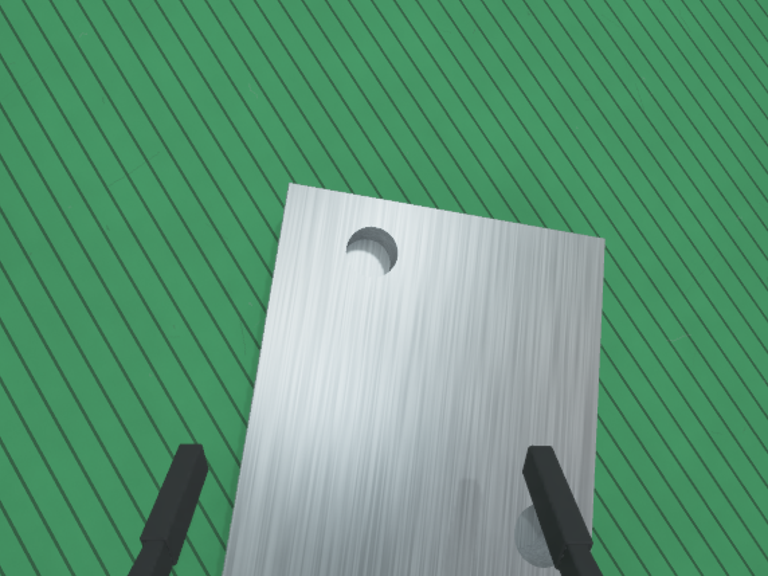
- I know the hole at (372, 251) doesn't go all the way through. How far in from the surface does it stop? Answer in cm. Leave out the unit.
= 2
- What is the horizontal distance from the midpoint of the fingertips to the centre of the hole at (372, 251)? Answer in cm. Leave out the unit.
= 8
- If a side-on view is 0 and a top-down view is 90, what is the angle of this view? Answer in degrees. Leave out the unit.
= 74
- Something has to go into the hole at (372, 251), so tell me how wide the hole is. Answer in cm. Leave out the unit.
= 2
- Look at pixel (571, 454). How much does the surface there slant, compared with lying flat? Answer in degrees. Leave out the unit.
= 0
